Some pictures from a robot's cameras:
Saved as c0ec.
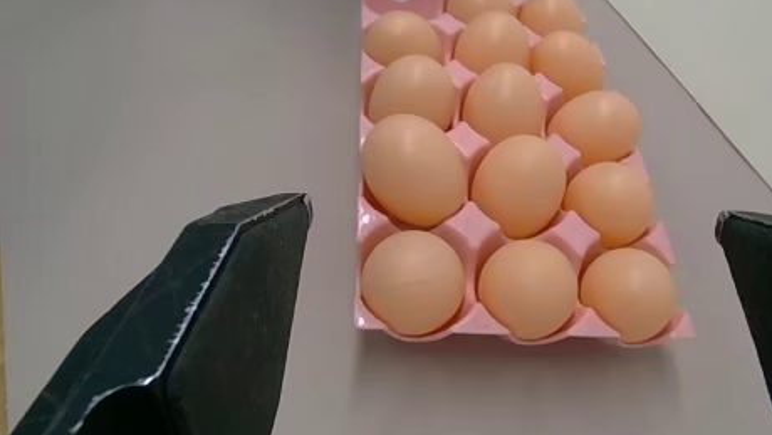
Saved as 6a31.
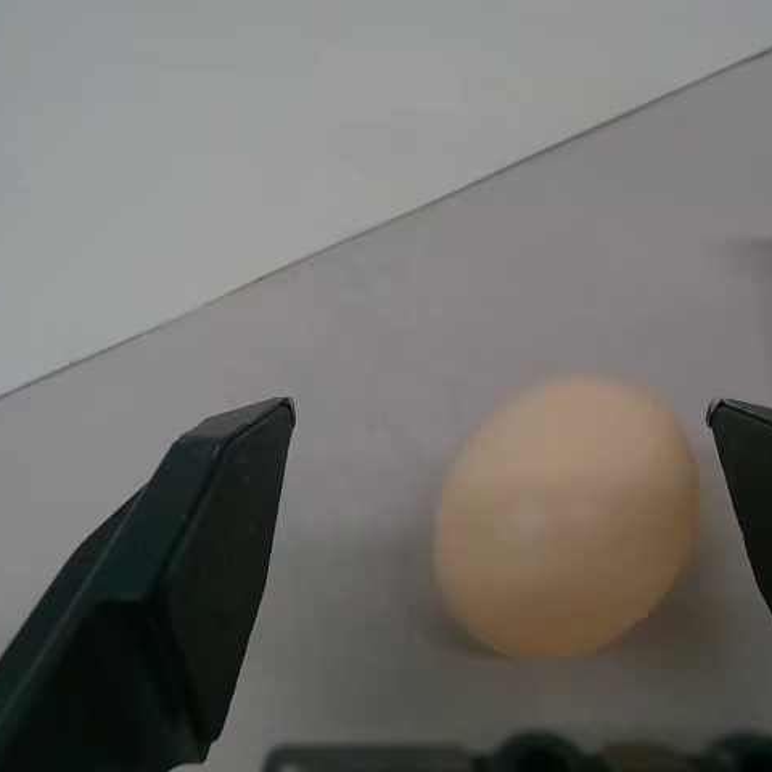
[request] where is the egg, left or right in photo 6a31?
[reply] Right
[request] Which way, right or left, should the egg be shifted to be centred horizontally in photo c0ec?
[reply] Left
